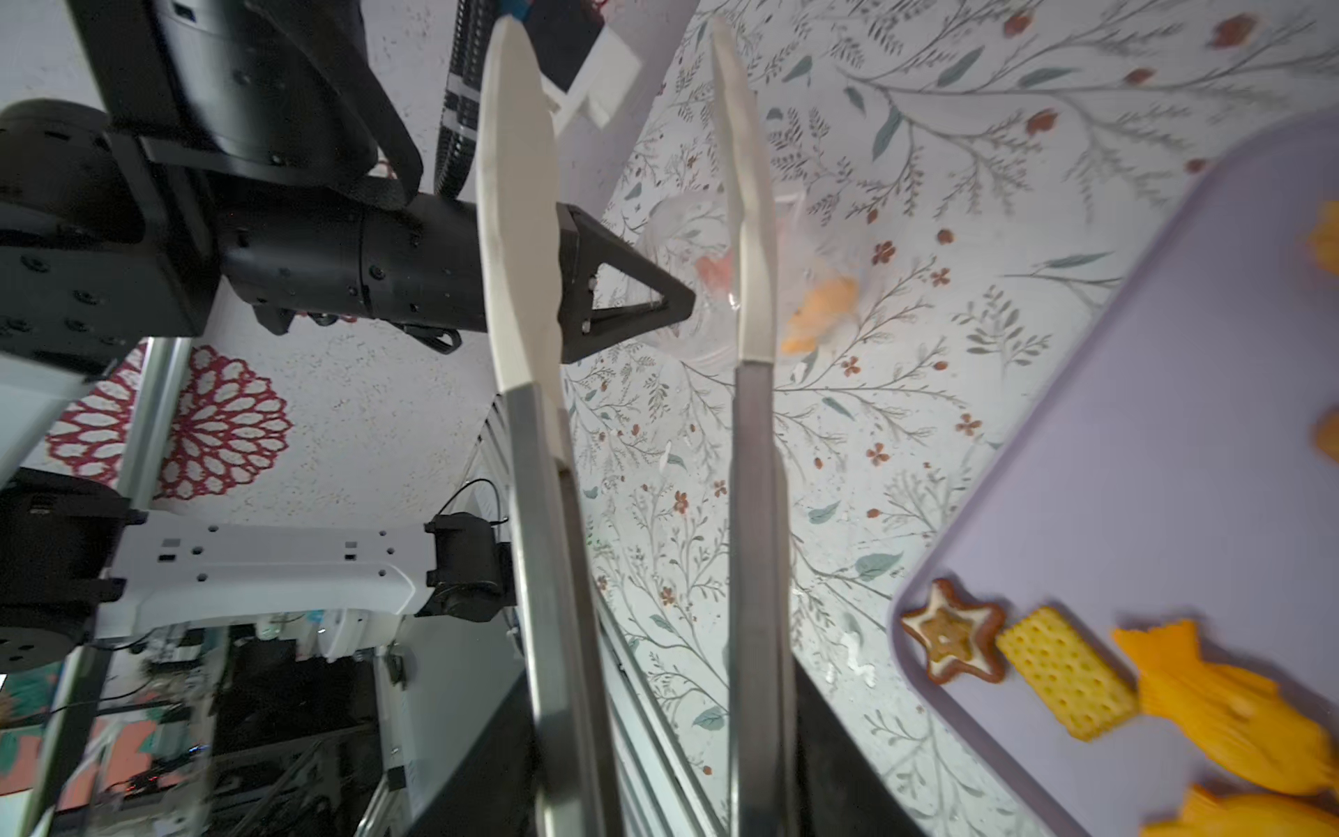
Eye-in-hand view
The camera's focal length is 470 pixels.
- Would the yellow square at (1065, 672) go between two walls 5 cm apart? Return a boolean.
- true
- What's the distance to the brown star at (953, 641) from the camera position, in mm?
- Looks like 246 mm.
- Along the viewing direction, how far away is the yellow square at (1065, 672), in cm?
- It's about 22.0 cm away.
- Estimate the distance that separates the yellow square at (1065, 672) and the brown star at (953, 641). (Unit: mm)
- Looks like 45 mm.
